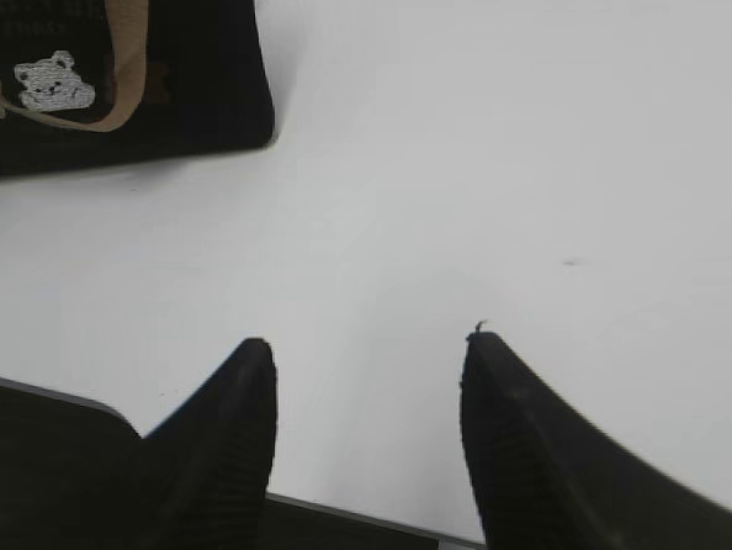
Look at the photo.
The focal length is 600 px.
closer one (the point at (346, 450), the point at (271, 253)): The point at (346, 450)
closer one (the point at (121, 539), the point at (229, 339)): The point at (121, 539)
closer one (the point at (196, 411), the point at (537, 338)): The point at (196, 411)
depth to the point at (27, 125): 394 mm
